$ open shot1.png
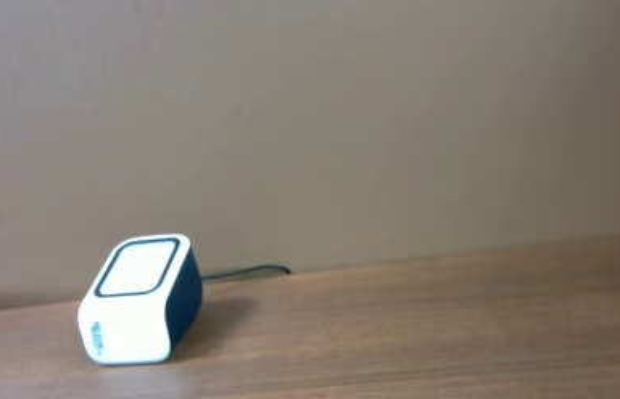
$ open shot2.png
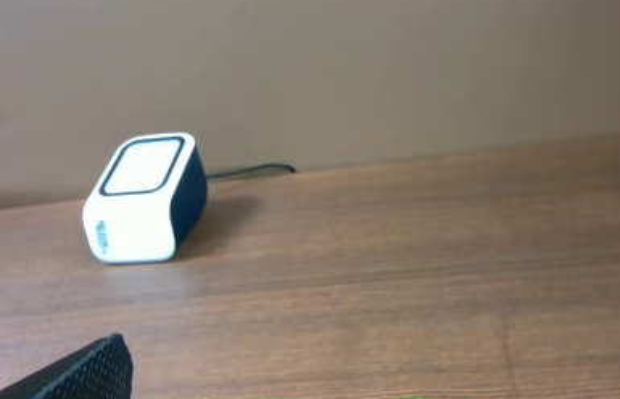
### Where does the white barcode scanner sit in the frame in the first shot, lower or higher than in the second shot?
lower

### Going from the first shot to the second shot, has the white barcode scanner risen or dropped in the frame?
risen

